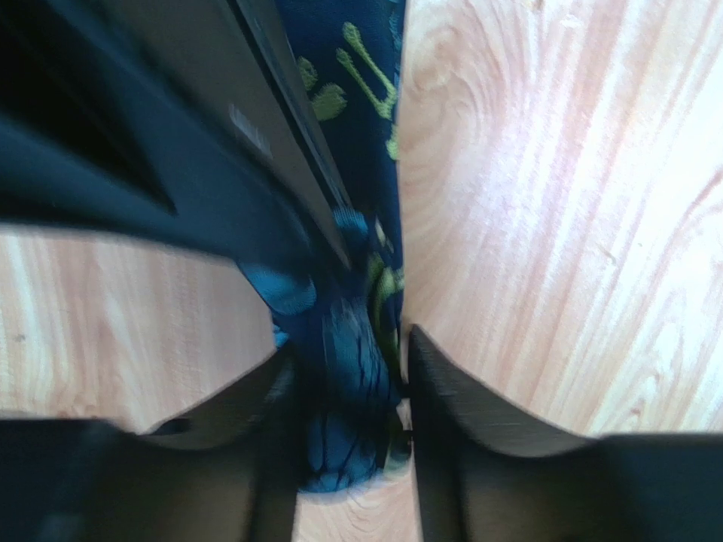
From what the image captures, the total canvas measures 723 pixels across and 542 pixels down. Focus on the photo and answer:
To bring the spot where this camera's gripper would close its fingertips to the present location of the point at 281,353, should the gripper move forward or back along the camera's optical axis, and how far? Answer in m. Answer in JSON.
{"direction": "back", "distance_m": 0.031}

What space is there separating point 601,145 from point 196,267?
118 millimetres

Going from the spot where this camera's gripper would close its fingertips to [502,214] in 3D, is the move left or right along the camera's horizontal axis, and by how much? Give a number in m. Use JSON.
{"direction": "right", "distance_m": 0.040}

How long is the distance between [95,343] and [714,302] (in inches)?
7.70

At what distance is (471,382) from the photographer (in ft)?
0.33

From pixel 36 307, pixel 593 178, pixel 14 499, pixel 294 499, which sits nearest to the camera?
pixel 14 499

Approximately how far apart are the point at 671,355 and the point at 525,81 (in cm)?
10.1

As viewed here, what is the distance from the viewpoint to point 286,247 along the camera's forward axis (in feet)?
0.29

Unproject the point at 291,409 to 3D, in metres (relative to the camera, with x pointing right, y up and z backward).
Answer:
(-0.015, -0.029, -0.104)

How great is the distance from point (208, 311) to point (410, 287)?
0.209 ft

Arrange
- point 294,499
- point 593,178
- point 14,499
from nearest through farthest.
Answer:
point 14,499 < point 294,499 < point 593,178

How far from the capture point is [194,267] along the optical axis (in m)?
0.15

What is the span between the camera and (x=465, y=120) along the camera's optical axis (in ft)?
0.41

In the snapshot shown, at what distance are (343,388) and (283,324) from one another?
0.02m

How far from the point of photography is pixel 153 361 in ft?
0.53

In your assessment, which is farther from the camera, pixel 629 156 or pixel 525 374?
pixel 525 374

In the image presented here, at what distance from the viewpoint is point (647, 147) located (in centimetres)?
12.7

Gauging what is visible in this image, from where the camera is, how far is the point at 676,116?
0.12 metres

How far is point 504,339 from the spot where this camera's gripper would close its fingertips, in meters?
0.05

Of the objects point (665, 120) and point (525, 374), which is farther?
point (525, 374)

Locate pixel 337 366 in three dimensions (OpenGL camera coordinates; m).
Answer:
(-0.006, -0.024, -0.120)

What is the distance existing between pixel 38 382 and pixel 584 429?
191mm

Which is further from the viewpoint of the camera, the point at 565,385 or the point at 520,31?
the point at 565,385

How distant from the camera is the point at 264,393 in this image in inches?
3.65

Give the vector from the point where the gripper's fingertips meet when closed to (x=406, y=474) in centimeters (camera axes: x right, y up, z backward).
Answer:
(1.7, -5.6, -3.3)

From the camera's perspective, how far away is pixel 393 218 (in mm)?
131

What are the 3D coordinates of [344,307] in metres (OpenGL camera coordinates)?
(-0.004, -0.009, -0.114)
